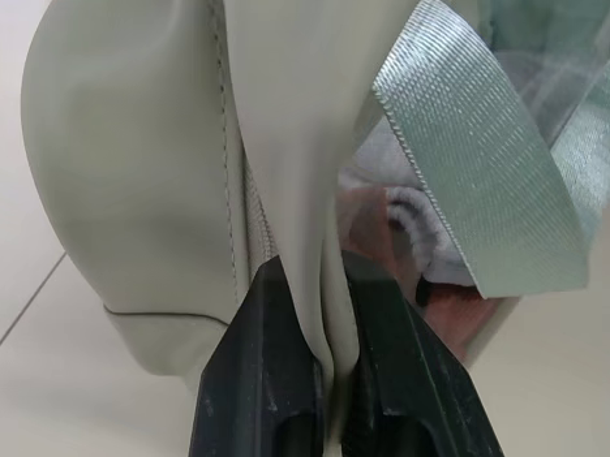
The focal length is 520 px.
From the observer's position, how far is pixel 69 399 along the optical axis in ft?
0.66

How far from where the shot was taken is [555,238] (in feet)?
0.32

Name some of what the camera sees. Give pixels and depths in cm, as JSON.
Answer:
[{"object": "mint ribbon strap", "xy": [479, 163], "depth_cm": 8.6}]

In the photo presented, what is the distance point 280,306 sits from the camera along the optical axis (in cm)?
6.9

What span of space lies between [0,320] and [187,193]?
17.3 centimetres

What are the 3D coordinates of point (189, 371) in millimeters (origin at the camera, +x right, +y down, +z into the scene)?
(-35, 44, 156)

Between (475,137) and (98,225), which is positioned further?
(98,225)

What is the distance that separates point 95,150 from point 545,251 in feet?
0.29

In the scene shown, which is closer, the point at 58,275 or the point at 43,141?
the point at 43,141

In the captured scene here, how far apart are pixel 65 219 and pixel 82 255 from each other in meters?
0.01

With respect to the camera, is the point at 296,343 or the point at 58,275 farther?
the point at 58,275

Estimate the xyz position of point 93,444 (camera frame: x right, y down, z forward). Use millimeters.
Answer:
(-81, 83, 191)

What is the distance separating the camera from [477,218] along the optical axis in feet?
0.29

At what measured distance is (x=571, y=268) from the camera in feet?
0.34

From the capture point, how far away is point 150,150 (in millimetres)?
99

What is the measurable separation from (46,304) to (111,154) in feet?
0.52

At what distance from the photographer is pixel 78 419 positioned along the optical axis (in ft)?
0.65

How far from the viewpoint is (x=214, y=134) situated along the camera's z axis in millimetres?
96
